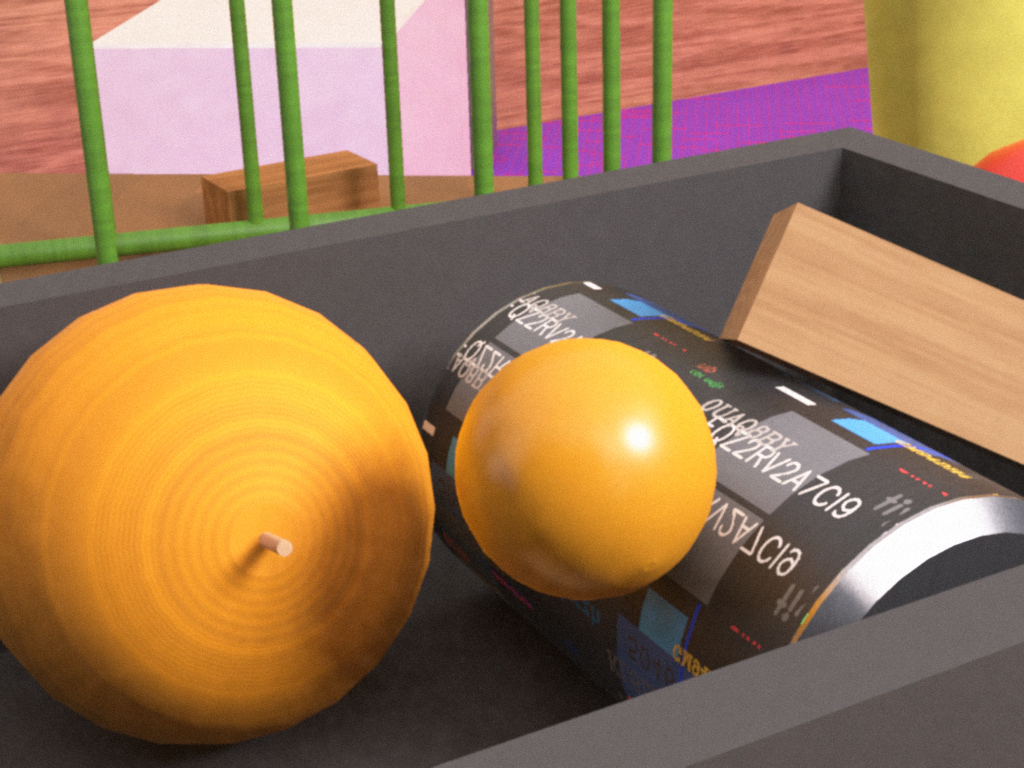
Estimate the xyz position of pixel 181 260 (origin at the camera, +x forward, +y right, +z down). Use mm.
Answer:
(345, -66, -25)

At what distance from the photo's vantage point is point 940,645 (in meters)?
0.20

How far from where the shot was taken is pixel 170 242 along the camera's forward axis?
58.2 cm

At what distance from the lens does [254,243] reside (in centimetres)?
35.4

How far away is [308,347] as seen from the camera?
0.29m

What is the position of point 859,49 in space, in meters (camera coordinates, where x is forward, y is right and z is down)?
(3.970, 0.800, -0.770)

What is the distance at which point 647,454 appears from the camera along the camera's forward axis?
0.805 ft

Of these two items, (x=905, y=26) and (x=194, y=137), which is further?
(x=194, y=137)

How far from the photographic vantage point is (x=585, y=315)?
328mm

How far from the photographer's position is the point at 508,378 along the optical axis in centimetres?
25.5

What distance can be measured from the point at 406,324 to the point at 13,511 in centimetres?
11.1

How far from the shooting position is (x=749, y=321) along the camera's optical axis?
295mm

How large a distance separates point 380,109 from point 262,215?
1168 mm

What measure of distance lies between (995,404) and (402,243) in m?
0.13

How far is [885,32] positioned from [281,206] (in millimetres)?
215

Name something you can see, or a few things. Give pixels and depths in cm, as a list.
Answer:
- ball (585, 469): 24.3 cm

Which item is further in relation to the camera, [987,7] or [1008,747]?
[987,7]

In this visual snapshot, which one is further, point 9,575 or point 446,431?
point 446,431
